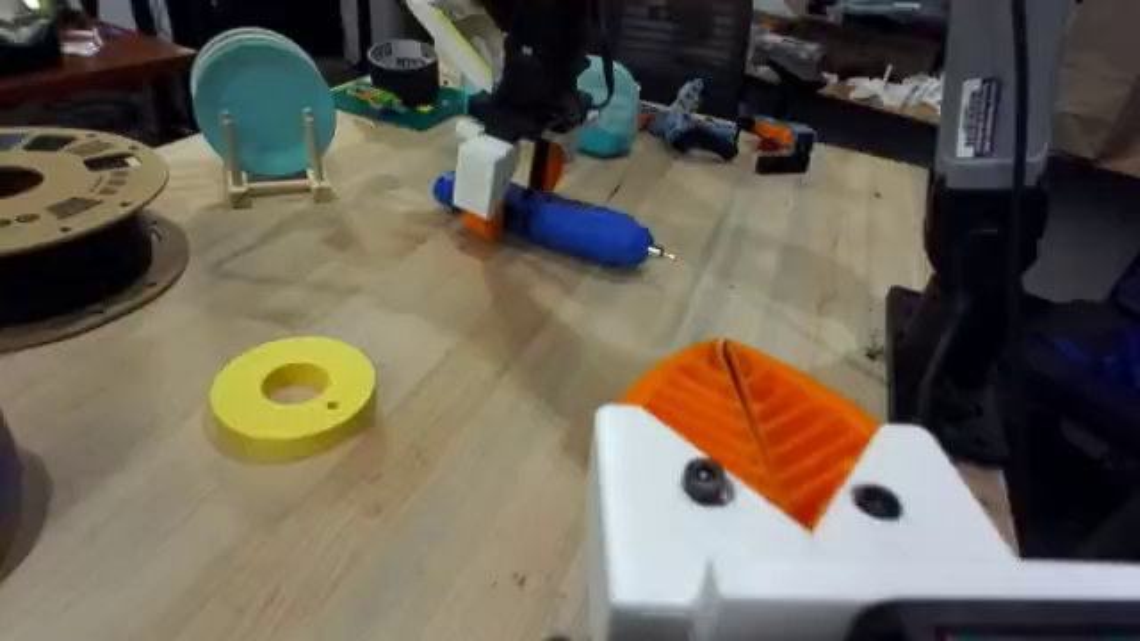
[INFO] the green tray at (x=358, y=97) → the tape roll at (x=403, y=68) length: 6.4 centimeters
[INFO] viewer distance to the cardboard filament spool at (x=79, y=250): 41.2 centimeters
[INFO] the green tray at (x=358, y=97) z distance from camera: 78.1 centimeters
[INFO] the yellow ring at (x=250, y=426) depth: 34.7 centimeters
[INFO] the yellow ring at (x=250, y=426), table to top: 1.6 centimeters
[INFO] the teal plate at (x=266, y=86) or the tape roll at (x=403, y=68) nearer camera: The teal plate
